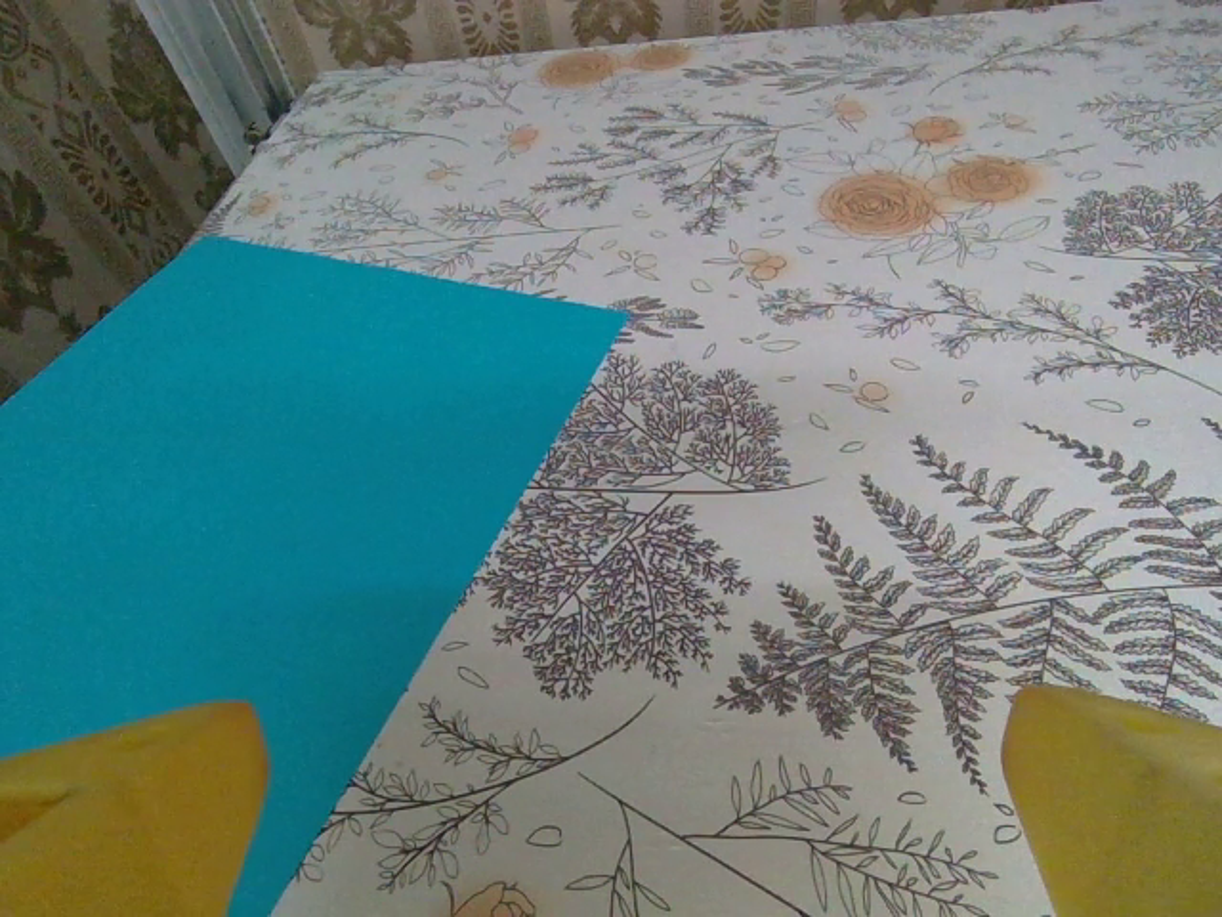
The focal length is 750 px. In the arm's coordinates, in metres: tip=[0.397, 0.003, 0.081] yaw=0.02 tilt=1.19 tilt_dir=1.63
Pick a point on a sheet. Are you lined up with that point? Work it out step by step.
Sheet: at (268, 497)
Spot straight below the gripper: (669, 864)
Error right in the picture: about -0.110 m
Error up in the picture: about 0.098 m
Picture right, in the arm's axes = (cos(yaw), sin(yaw)) = (cos(0.02), sin(0.02)) = (1.000, 0.020)
Picture up, in the arm's axes = (-sin(yaw), cos(yaw)) = (-0.020, 1.000)
Move = error right * picture right + error up * picture up = -0.110 * (1.000, 0.020) + 0.098 * (-0.020, 1.000) = (-0.112, 0.096) m
New position = tip + move = (0.397, 0.003) + (-0.112, 0.096) = (0.285, 0.099) m
Distance to move = sqrt((-0.112)^2 + 0.096^2) = 0.148 m
Lined up (within 0.02 m)? 0.148 >= 0.02, so no
